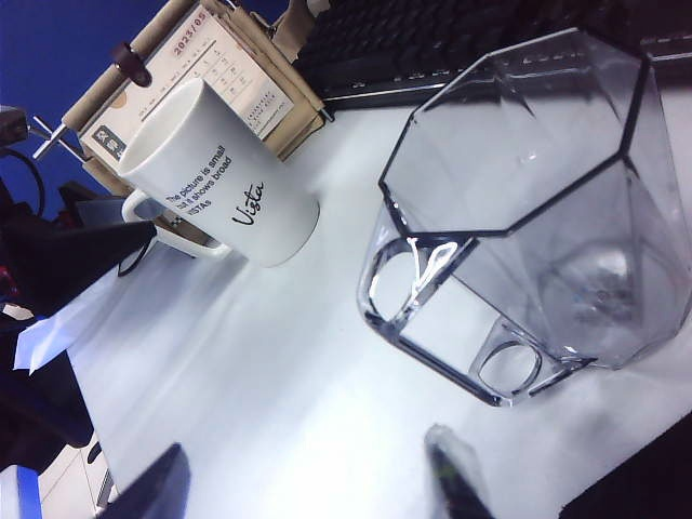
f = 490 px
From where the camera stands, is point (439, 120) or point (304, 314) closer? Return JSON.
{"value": "point (439, 120)"}
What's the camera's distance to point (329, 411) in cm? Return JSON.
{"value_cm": 26.3}
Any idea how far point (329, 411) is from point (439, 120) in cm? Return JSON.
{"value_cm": 16.3}
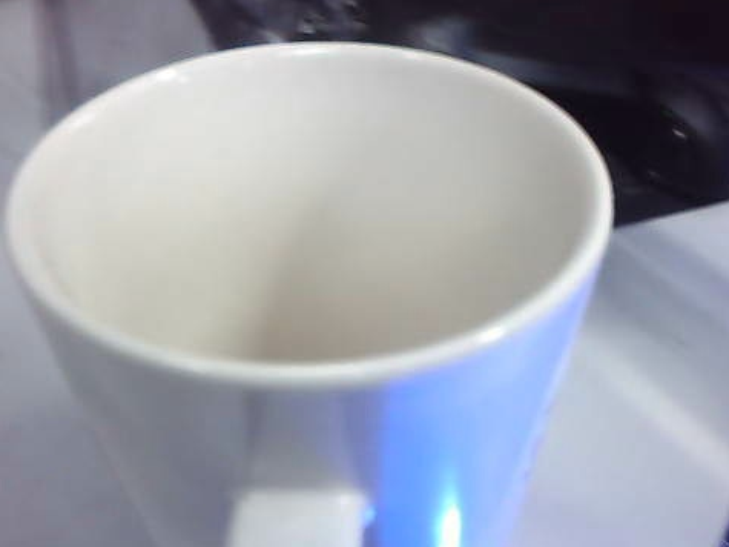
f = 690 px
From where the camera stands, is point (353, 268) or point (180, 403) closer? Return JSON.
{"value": "point (180, 403)"}
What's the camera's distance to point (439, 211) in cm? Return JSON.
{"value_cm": 14.2}
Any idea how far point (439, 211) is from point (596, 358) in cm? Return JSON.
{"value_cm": 15.4}
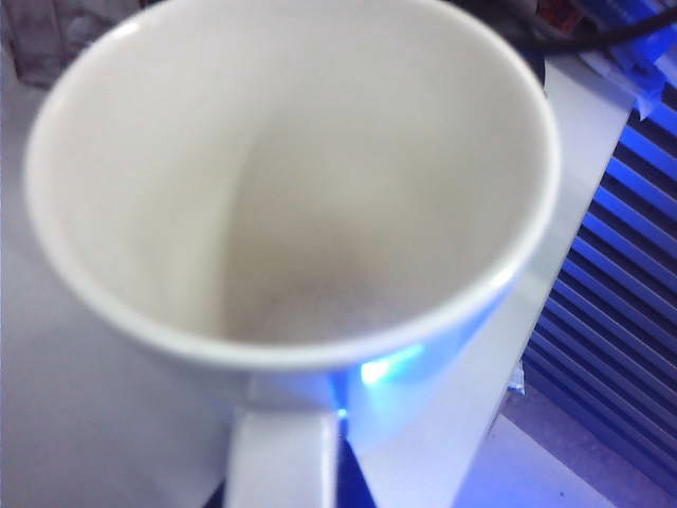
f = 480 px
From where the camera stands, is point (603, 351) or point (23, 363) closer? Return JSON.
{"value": "point (23, 363)"}
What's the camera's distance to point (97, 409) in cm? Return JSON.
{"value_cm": 15.8}
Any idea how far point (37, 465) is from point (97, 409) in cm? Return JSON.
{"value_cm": 2.2}
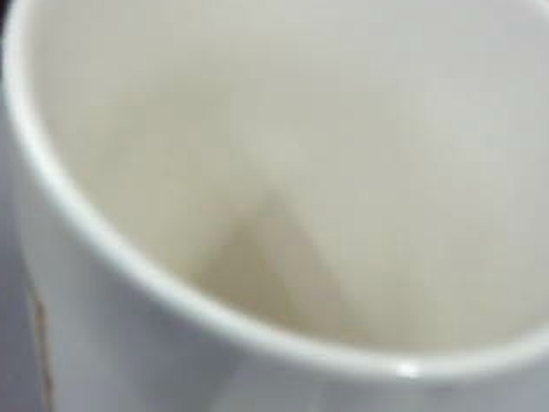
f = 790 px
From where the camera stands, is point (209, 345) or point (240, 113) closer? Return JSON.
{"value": "point (209, 345)"}
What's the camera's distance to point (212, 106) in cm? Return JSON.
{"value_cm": 14.2}
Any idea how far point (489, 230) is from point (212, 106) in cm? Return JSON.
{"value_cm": 5.3}
